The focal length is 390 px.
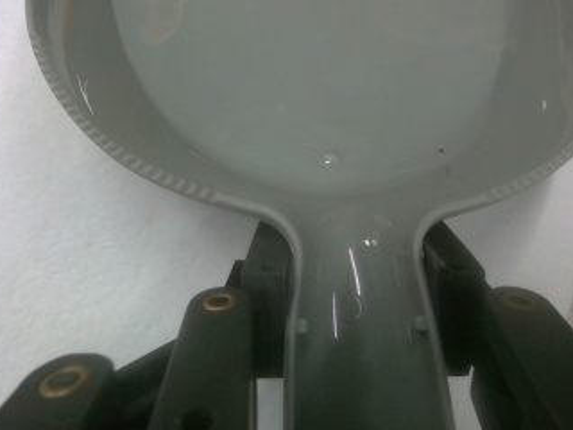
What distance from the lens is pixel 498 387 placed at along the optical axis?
5.9 centimetres

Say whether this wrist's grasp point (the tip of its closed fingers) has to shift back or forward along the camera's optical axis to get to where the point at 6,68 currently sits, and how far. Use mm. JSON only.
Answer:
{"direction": "forward", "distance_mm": 34}

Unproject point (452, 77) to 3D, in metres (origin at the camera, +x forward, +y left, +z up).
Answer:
(0.134, -0.059, 0.049)

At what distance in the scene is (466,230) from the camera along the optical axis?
131mm

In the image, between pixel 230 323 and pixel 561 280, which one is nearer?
pixel 230 323

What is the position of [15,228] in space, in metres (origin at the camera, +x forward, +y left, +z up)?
(0.129, 0.086, -0.004)

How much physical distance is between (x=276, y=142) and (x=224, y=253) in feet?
0.129

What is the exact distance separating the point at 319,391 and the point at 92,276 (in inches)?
3.44

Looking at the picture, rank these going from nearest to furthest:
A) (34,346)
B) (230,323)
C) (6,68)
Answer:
1. (230,323)
2. (34,346)
3. (6,68)

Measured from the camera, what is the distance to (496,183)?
0.288 ft

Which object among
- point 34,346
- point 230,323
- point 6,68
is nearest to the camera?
point 230,323

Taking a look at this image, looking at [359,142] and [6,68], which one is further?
[6,68]

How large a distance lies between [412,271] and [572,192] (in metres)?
0.107

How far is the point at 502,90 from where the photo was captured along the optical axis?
12.7 centimetres

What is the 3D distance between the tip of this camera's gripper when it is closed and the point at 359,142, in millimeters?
33

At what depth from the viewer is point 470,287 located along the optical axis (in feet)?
0.230

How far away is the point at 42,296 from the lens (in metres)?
0.122

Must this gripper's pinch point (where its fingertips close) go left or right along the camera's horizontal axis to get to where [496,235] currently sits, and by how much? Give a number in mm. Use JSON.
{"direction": "right", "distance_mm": 58}

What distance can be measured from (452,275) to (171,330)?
8.6 centimetres

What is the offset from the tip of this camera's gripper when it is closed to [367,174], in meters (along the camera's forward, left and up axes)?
(0.002, -0.008, 0.020)

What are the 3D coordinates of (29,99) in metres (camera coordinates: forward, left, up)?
(0.143, 0.091, 0.041)

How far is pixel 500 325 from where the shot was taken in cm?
5.9

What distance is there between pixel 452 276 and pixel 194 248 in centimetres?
8.3

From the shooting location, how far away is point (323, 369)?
0.070 meters

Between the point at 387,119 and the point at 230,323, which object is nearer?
the point at 230,323

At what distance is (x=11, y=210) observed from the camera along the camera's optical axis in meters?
0.130

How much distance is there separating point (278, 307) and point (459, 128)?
90 millimetres
